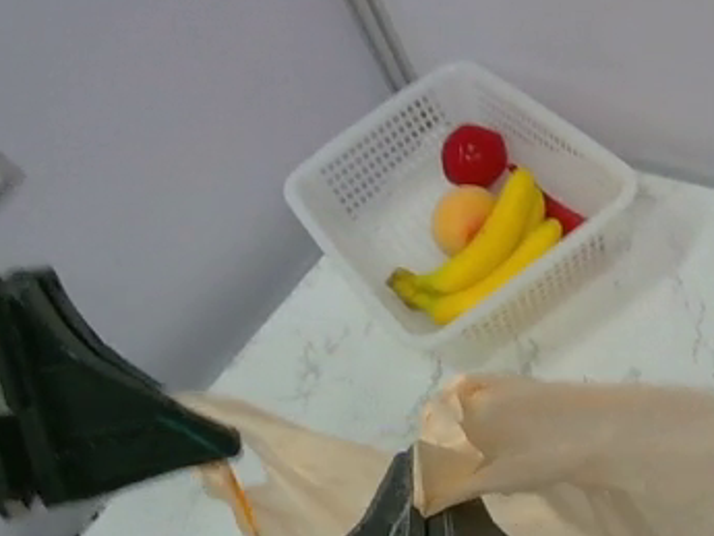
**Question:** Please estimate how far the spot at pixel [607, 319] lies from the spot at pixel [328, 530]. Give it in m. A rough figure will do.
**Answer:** 0.45 meters

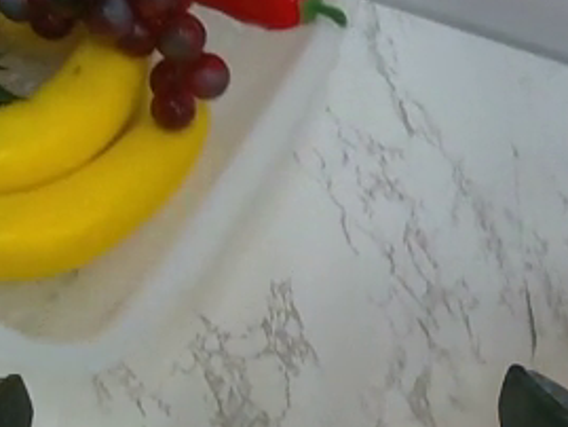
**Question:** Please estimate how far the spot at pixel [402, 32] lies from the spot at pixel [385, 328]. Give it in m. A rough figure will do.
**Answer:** 0.22 meters

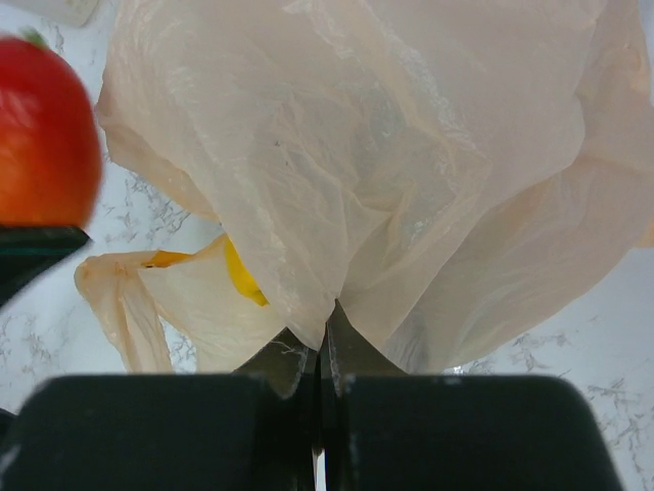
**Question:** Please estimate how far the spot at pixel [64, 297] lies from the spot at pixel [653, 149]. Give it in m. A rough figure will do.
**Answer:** 0.53 meters

